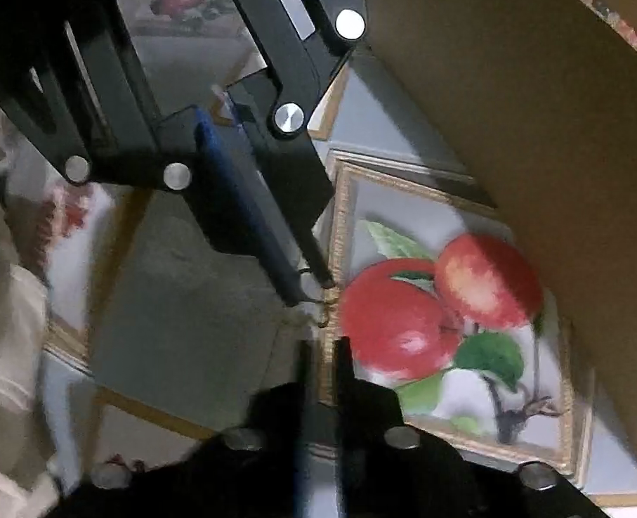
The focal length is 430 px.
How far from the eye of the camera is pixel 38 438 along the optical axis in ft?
0.515

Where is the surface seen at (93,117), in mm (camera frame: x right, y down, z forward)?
(-60, -37, 100)

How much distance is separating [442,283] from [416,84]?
0.103m

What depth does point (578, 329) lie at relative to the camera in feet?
0.541

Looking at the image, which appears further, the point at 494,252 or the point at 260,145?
the point at 494,252

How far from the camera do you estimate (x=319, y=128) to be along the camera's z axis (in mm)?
214

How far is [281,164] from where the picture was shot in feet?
0.380

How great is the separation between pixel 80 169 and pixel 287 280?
68 mm

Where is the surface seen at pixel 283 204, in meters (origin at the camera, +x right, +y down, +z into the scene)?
(-0.010, -0.015, 0.120)

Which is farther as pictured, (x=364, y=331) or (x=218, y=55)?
(x=218, y=55)

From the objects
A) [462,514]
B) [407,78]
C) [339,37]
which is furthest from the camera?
[407,78]

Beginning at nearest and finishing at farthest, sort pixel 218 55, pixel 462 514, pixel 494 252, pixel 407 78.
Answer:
pixel 462 514, pixel 494 252, pixel 407 78, pixel 218 55

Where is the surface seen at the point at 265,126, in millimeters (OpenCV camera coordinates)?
(-14, -34, 109)

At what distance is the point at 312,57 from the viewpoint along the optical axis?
0.103m

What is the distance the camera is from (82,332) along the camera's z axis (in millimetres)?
181

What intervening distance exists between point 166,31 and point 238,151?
217 mm

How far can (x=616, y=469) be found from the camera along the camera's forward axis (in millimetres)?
142

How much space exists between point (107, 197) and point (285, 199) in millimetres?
137

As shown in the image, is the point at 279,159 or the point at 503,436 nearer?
the point at 279,159

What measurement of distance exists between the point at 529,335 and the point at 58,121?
189mm

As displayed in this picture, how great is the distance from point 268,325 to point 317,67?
10.9 centimetres

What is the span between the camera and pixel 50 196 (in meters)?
0.213

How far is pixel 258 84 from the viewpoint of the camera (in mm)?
105
